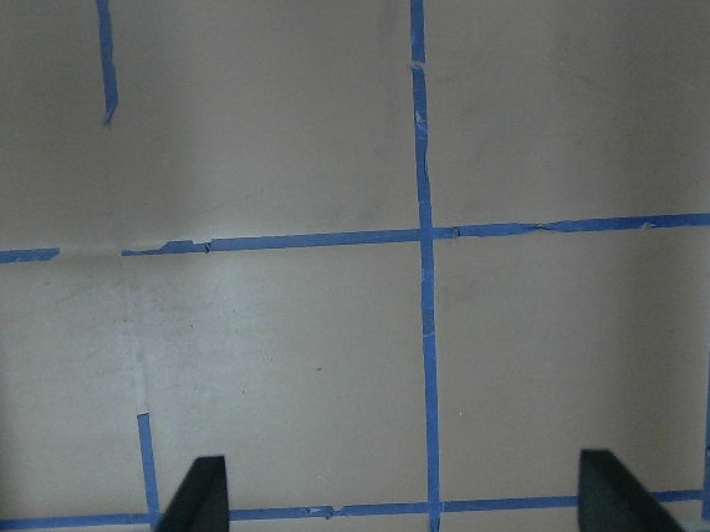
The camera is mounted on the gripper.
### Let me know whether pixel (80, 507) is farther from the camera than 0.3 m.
yep

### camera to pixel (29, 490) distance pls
0.513 m

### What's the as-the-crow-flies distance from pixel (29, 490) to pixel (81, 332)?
0.155 m

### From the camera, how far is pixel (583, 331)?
0.482 m

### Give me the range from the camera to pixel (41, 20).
0.449 m

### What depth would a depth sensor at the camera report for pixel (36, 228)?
0.476 m

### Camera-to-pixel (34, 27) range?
0.450 m

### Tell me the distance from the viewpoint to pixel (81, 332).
0.489 m

